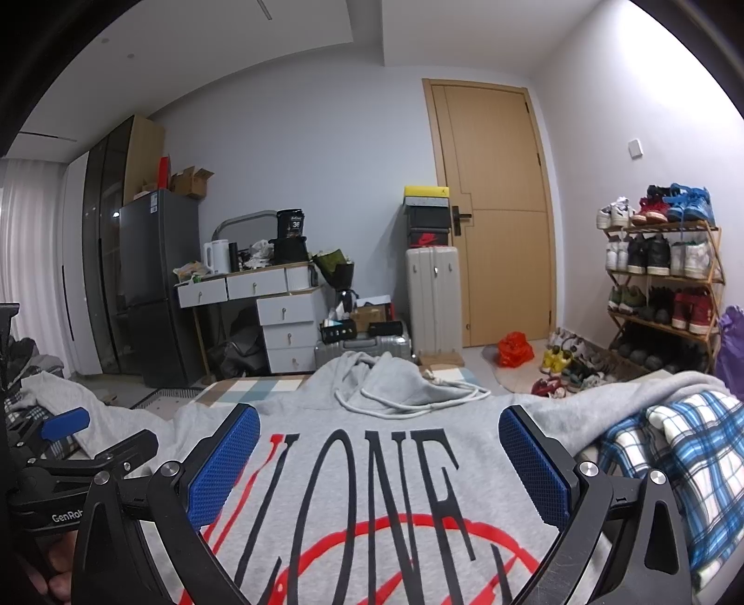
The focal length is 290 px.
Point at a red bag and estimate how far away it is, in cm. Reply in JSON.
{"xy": [515, 349], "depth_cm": 160.2}
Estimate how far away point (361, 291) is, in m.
1.95
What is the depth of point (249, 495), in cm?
28.2
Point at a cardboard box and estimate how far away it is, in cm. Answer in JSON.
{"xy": [189, 181], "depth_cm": 157.3}
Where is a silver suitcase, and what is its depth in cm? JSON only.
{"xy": [396, 345], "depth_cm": 129.1}
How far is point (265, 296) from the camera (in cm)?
149.7
